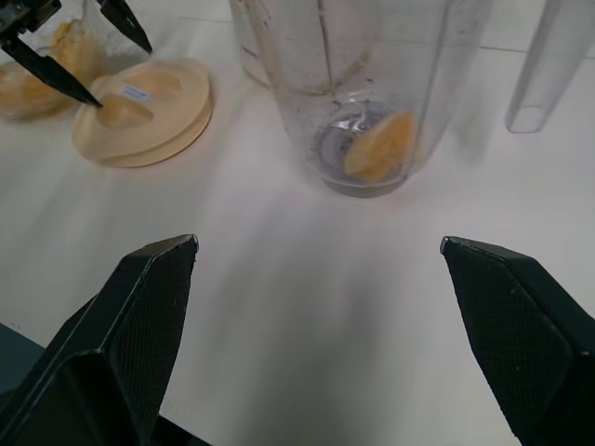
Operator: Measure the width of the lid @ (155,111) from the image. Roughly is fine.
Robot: about 128 mm
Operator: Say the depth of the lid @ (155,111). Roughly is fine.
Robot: about 335 mm
